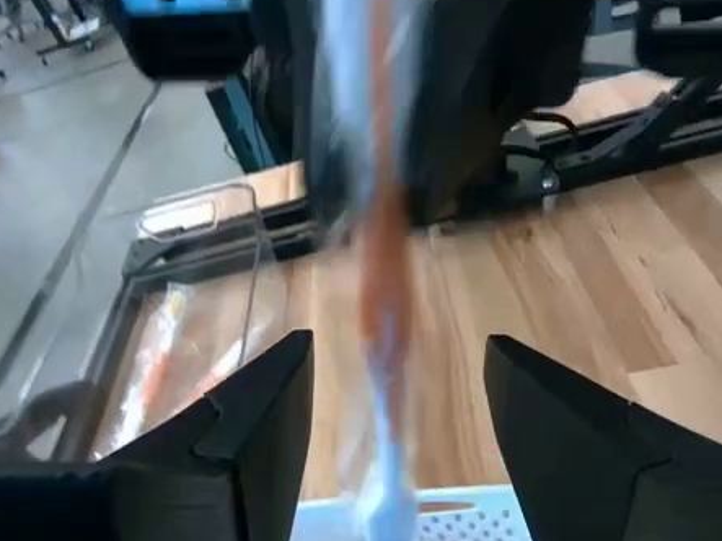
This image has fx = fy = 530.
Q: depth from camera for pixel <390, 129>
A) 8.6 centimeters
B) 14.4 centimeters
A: A) 8.6 centimeters
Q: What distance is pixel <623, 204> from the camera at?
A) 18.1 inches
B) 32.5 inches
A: A) 18.1 inches
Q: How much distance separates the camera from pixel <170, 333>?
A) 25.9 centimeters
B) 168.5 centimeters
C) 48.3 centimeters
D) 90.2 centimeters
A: C) 48.3 centimeters
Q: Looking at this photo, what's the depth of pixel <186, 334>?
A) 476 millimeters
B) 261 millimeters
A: A) 476 millimeters
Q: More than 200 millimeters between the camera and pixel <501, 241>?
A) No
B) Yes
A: B) Yes
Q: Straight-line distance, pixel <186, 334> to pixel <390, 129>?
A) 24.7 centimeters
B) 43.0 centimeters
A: B) 43.0 centimeters
